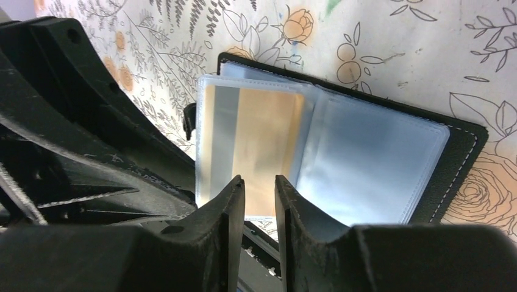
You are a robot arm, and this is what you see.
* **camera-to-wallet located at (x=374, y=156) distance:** 5.1 inches
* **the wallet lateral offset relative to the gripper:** 2.2 inches right
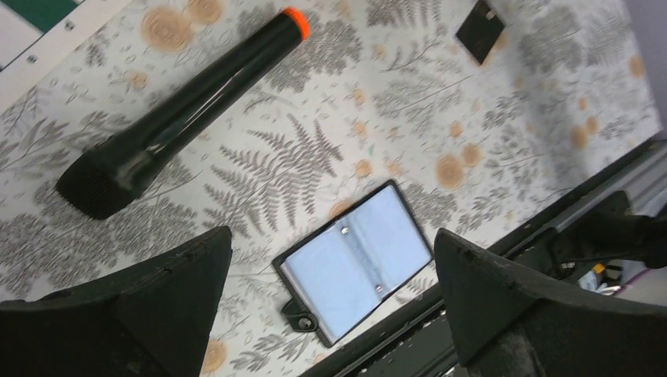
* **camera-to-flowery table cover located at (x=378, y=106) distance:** 14.6 inches
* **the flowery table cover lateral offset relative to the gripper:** 1.9 inches right
